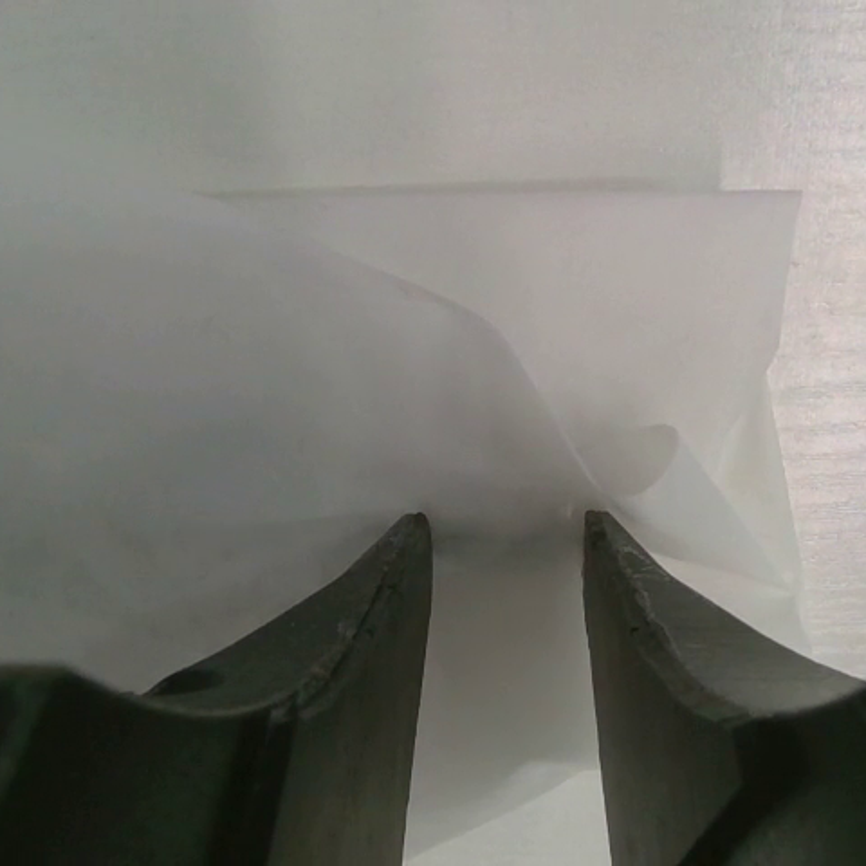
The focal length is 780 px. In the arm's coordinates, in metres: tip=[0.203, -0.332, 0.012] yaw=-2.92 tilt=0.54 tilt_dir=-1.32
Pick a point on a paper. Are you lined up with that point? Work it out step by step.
Paper: pixel (112, 392)
Spot straight below the gripper: (504, 527)
Error right in the image ≈ -0.073 m
Error up in the image ≈ 0.026 m
Image right, in the arm's axes = (cos(yaw), sin(yaw)) = (cos(-2.92), sin(-2.92)) = (-0.976, -0.220)
Image up, in the arm's axes = (-sin(yaw), cos(yaw)) = (0.220, -0.976)
Move = error right × image right + error up × image up = -0.073 × (-0.976, -0.220) + 0.026 × (0.220, -0.976) = (0.077, -0.009) m
New position = tip + move = (0.203, -0.332) + (0.077, -0.009) = (0.280, -0.341) m
Distance to move = √(0.077² + (-0.009)²) = 0.078 m
Lined up (within 0.02 m)? 0.078 ≥ 0.02, so no
